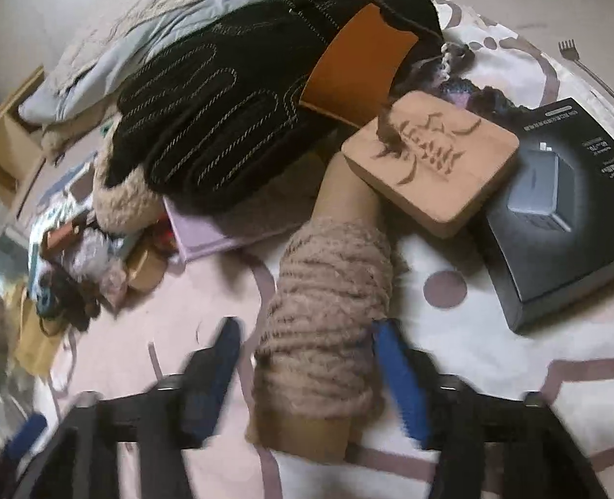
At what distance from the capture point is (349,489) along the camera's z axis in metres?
0.110

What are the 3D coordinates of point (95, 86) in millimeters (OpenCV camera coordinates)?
(-530, -404, 529)

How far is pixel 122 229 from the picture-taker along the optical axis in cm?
20.7

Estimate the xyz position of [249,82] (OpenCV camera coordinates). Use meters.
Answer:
(-0.034, -0.098, 0.155)

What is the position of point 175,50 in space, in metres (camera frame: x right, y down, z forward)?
(-0.089, -0.133, 0.156)

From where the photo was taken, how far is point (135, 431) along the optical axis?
61 millimetres

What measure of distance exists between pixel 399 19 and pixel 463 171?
0.145m

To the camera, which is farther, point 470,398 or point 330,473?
point 330,473

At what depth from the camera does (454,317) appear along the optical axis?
13.5 cm

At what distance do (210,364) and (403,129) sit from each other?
0.430 ft

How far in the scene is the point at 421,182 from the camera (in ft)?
0.390

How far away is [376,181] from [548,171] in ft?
0.280

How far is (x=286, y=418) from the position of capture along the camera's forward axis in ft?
0.326

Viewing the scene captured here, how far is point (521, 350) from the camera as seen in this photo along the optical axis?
0.367 feet

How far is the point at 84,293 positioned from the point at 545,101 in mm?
444

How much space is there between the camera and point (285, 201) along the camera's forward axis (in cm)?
19.8

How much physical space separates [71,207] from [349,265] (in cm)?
35.9

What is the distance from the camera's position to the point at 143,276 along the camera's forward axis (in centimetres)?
22.6

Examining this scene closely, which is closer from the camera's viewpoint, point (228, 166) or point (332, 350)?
point (332, 350)

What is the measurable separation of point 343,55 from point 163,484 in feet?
0.642

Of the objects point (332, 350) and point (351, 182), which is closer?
point (332, 350)

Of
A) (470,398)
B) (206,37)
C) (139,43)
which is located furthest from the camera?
(139,43)

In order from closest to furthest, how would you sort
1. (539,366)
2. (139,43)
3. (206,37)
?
(539,366) < (206,37) < (139,43)
